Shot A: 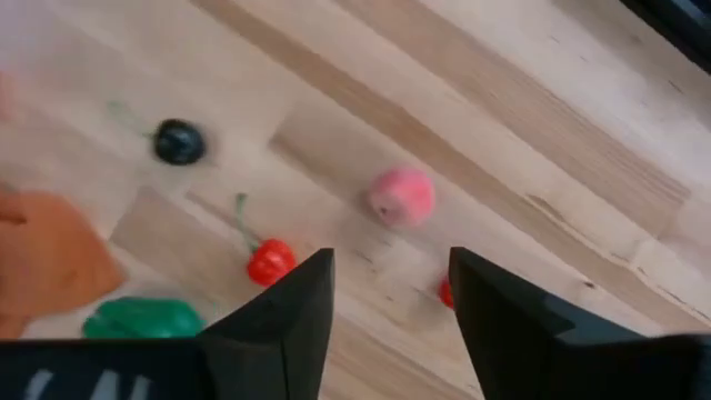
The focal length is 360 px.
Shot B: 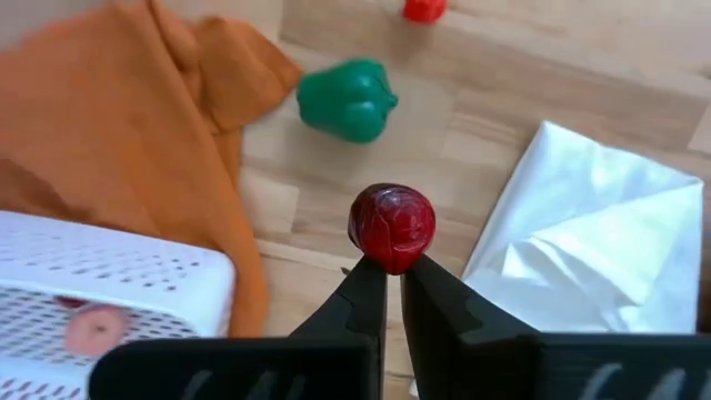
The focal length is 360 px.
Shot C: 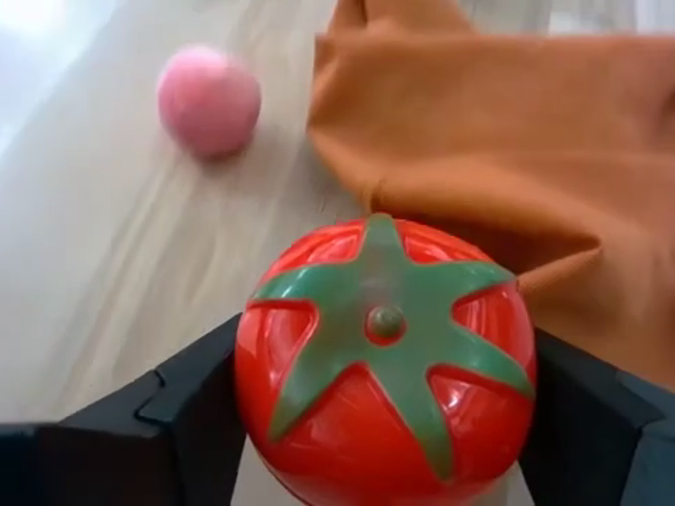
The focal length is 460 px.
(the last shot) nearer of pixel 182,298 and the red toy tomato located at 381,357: The red toy tomato located at 381,357.
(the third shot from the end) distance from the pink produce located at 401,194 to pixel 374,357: 10.1 cm.
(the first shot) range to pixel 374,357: 21.8 cm.
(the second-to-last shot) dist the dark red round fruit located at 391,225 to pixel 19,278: 17.8 cm.
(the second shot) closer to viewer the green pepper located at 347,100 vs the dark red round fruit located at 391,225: The dark red round fruit.
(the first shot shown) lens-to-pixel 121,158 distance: 19.4 cm.
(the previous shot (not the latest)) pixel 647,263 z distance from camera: 22.6 cm.
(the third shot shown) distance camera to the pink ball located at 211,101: 14.0 cm.
